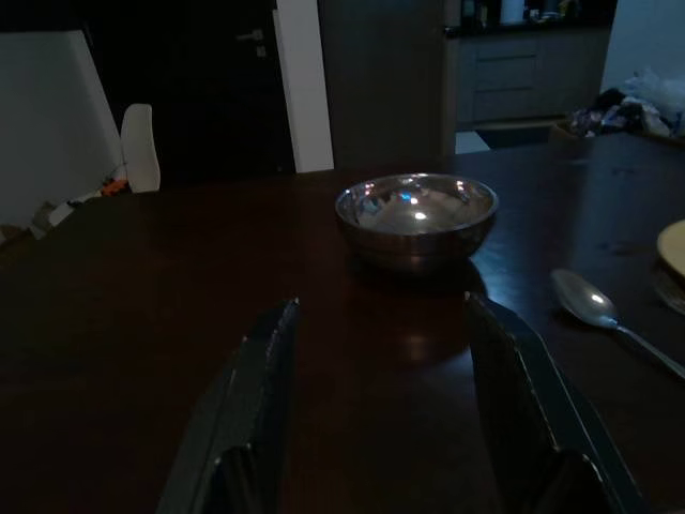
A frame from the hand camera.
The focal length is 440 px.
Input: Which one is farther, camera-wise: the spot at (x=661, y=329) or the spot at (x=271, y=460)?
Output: the spot at (x=661, y=329)
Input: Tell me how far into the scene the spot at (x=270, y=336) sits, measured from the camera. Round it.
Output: 0.09 m
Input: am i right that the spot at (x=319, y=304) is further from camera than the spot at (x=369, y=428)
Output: yes
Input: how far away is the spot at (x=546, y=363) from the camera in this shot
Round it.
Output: 0.08 m
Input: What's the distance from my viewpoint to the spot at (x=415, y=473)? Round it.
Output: 0.24 m
